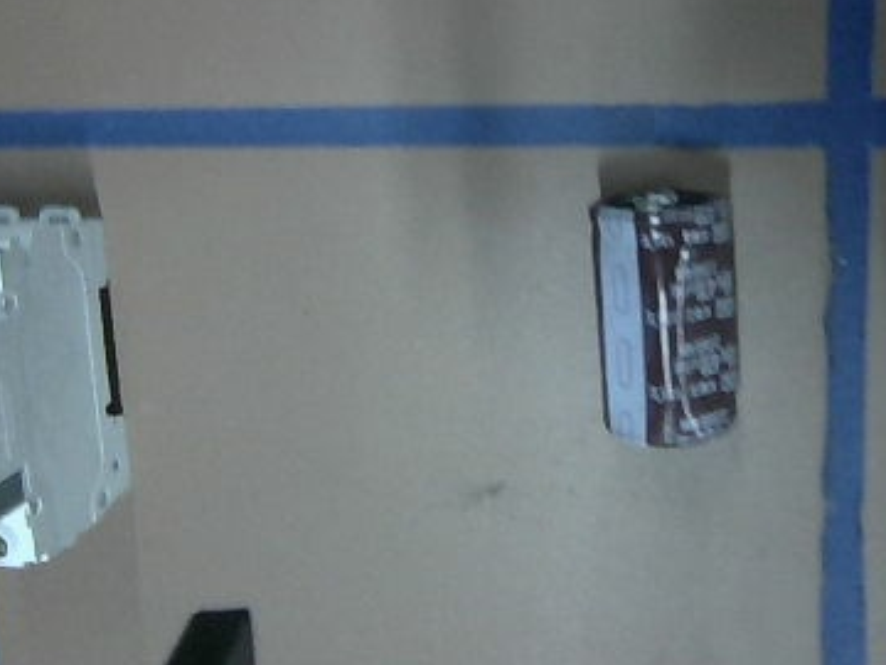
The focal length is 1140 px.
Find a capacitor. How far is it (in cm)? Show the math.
Location: (665, 318)
Edge pixels: (599, 320), (737, 314)
Size in pixels = √((737 - 599)² + (320 - 314)²) = 138 px
Actual size ≈ 3.0 cm
Depth = focal length × actual size / size in pixels = 1140 × 3.0 / 138 = 24.8 cm
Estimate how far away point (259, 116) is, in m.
0.284
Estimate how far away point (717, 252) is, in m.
0.243
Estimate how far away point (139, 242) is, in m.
0.298
